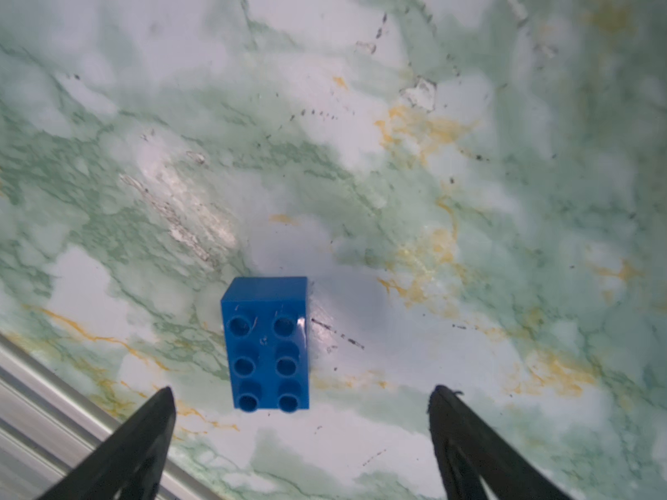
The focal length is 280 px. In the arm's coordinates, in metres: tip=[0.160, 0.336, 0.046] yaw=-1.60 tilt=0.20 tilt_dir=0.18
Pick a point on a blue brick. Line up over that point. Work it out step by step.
Blue brick: pixel (263, 304)
Spot straight below the gripper: (297, 373)
Gap right in the picture: about -0.013 m
Gap up in the picture: about 0.027 m
Picture right, in the arm's axes = (cos(yaw), sin(yaw)) = (cos(-1.60), sin(-1.60)) = (-0.029, -1.000)
Picture up, in the arm's axes = (-sin(yaw), cos(yaw)) = (1.000, -0.029)
Move = gap right * picture right + gap up * picture up = -0.013 * (-0.029, -1.000) + 0.027 * (1.000, -0.029) = (0.027, 0.012) m
Target = tip + move = (0.160, 0.336) + (0.027, 0.012) = (0.187, 0.348) m
Distance to move = sqrt(0.027^2 + 0.012^2) = 0.030 m
Lined up already (within 0.02 m)? 0.030 >= 0.02, so no
